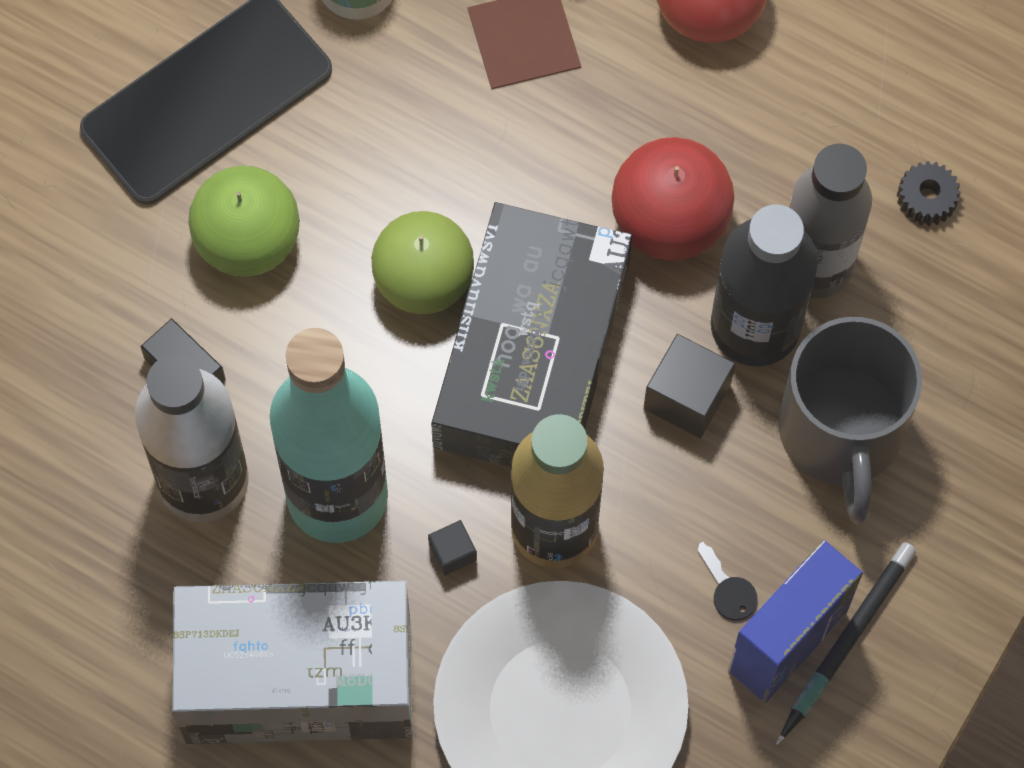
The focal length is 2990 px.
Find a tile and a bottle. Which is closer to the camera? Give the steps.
Tile: pixel (523, 40), depth: about 186.3 cm
Bottle: pixel (556, 493), depth: about 163.5 cm
Depths: 163.5 < 186.3
Closer: bottle
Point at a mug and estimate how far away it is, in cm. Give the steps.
Location: (849, 405)
Endpoints: (816, 478), (879, 322)
Apparent span = sqrt((879 - 816)^2 + (478 - 322)^2) = 168 px
True span: about 10.3 cm
Depth = focal length * true span / apparent span = 2990 * 10.3 / 168 = 183.3 cm
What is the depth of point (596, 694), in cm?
171.6
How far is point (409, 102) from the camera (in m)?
1.851
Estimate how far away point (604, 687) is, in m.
1.718
